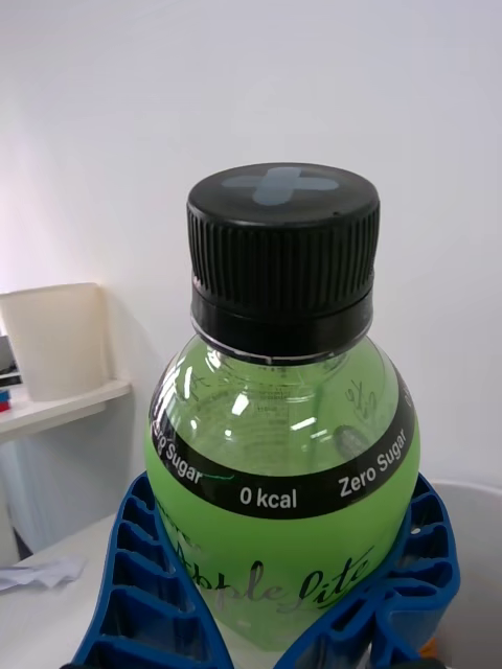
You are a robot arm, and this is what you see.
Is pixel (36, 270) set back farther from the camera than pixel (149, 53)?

yes

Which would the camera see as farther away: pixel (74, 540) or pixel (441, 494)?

pixel (74, 540)

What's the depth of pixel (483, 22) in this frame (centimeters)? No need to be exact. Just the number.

31

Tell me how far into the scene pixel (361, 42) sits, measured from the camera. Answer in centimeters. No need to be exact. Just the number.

38

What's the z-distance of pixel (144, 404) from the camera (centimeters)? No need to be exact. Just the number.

85

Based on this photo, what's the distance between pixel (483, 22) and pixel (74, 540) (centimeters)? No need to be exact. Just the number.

95

